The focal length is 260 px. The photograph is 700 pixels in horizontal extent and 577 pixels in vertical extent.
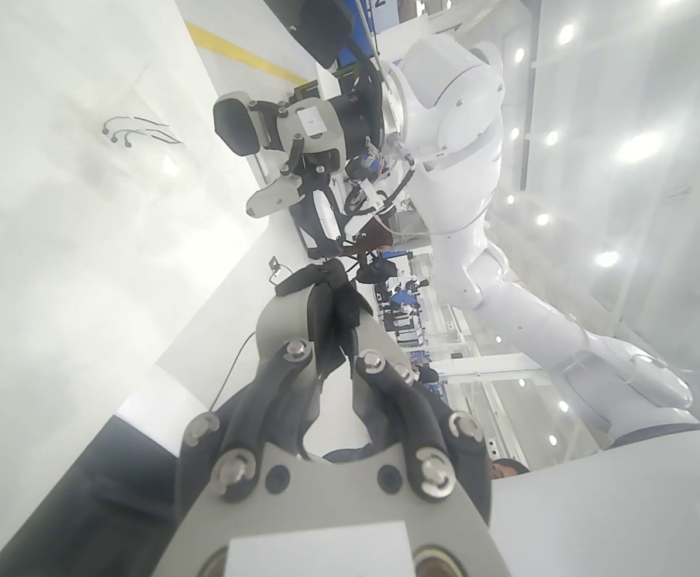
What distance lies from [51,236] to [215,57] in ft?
6.753

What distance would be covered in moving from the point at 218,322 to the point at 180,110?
1057 mm

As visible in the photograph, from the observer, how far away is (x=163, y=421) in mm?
551

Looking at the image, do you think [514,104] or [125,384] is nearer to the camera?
[125,384]

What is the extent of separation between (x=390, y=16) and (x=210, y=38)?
4892 mm

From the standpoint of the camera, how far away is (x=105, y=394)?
8.05 inches

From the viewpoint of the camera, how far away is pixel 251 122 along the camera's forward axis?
271 millimetres

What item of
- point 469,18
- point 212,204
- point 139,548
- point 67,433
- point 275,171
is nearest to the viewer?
point 67,433

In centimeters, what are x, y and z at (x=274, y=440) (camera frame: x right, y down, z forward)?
(-2.1, 4.3, 7.1)

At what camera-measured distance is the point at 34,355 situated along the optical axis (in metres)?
0.170

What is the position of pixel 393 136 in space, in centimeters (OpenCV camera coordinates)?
(4.2, -14.8, 26.0)

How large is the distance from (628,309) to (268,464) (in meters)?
5.625

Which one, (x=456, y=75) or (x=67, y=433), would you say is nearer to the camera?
(x=67, y=433)

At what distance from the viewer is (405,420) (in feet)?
0.238

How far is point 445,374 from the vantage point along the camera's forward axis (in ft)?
17.115

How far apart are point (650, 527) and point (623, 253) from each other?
5.083 metres

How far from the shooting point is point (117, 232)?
0.240 m

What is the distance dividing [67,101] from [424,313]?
19.464 ft

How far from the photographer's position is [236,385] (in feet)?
4.140

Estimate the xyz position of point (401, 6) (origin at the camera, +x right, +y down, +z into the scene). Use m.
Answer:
(0.934, -5.214, 5.004)

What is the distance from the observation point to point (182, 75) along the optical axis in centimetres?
36.8

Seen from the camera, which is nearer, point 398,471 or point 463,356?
point 398,471

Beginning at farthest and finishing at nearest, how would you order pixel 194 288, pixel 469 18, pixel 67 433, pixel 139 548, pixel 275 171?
pixel 469 18
pixel 275 171
pixel 139 548
pixel 194 288
pixel 67 433
